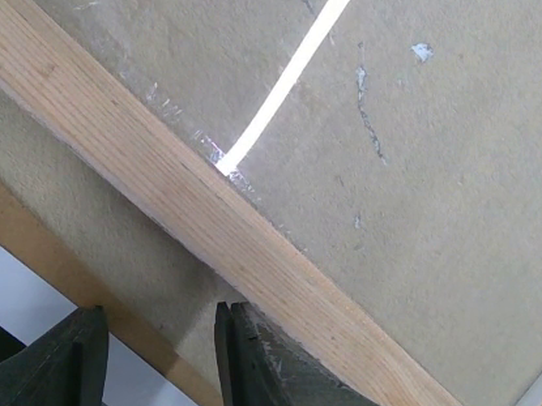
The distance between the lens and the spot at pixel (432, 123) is 7 inches.
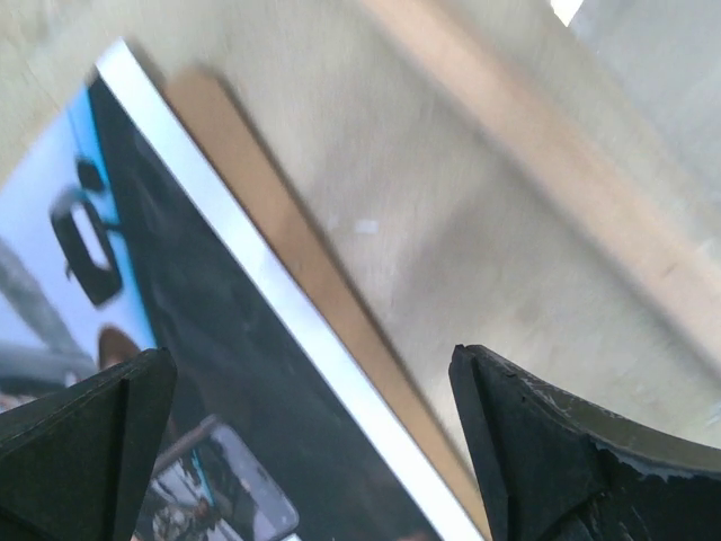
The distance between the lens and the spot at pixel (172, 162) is 8 inches.
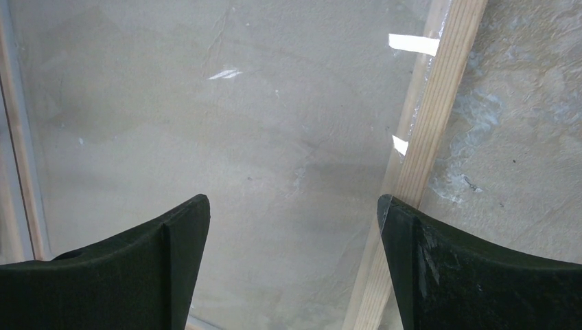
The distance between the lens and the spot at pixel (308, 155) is 7 inches.
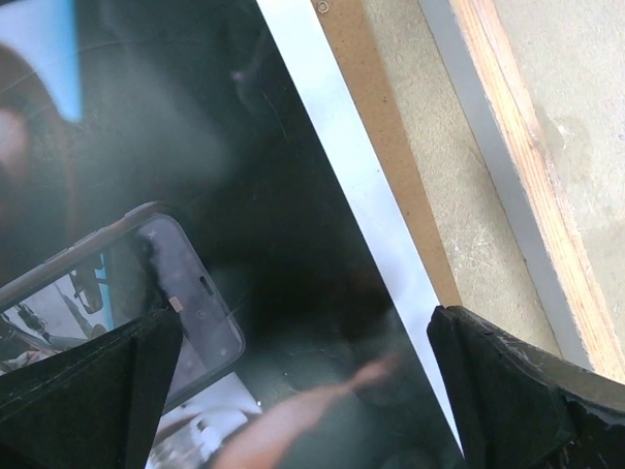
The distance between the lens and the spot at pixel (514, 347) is 4 inches.
